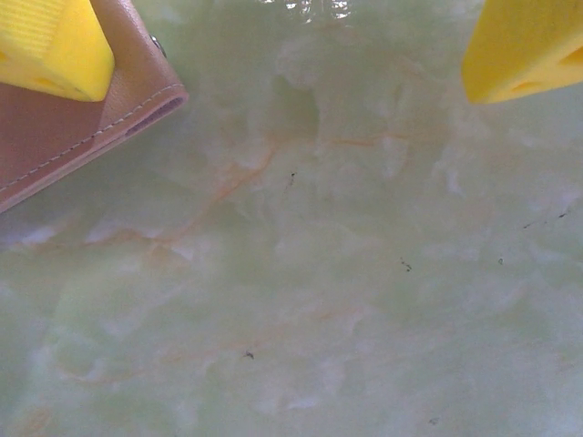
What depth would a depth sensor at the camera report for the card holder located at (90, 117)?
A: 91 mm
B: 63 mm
A

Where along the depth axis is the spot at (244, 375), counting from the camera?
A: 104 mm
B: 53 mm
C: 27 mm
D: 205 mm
A

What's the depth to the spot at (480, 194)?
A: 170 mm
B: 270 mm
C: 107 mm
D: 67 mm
C

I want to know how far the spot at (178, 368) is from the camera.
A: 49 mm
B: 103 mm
B

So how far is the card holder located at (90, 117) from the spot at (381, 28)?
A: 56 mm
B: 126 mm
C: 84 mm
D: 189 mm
C

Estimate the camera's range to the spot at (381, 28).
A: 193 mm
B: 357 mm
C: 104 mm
C

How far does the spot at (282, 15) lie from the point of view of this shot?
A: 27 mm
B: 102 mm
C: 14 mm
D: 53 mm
B

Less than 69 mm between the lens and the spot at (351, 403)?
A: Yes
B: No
B

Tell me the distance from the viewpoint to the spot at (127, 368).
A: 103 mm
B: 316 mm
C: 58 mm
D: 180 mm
A

